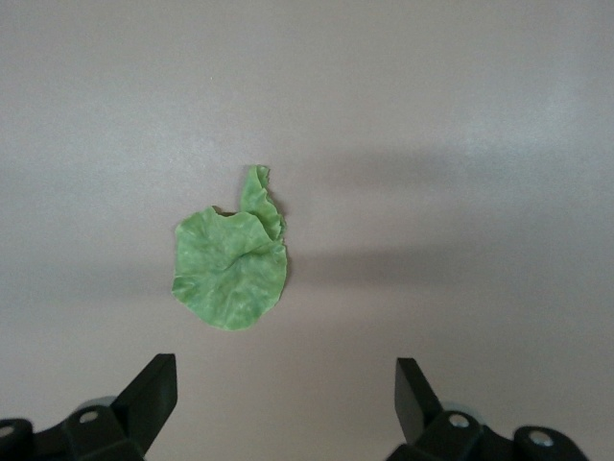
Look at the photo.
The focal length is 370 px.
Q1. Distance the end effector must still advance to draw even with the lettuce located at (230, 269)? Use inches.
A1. 6.9 in.

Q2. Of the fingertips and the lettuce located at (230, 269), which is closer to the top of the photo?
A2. The lettuce located at (230, 269).

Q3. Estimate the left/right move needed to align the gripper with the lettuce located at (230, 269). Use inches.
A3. 2.4 in left.

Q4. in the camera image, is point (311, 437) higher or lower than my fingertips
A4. Lower.

